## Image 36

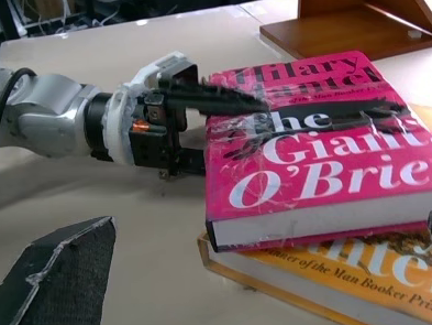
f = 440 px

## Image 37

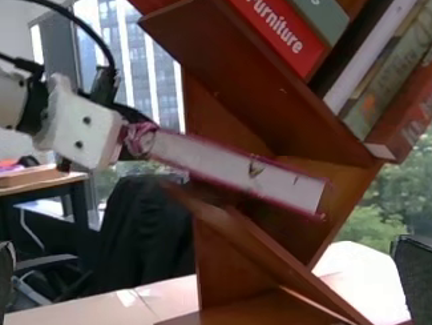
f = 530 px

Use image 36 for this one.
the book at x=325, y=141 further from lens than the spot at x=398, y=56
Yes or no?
No.
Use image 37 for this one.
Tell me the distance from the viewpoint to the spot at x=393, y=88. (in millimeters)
514 millimeters.
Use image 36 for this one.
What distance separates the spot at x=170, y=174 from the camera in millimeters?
341 millimeters.
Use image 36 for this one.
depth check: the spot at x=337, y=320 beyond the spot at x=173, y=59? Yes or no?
No.
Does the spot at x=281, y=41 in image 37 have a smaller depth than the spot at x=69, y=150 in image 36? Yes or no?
No.
